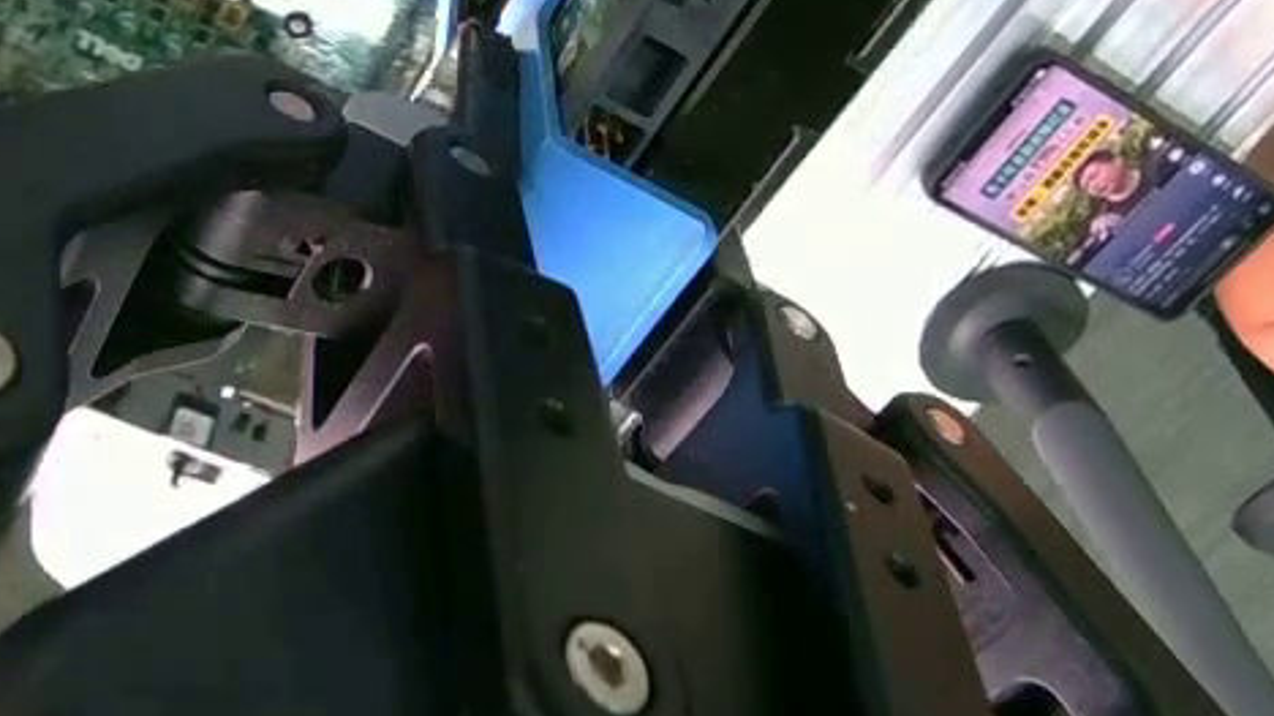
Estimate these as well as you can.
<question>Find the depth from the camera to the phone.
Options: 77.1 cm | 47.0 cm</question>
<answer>47.0 cm</answer>
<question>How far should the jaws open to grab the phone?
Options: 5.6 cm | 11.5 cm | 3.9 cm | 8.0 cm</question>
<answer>8.0 cm</answer>
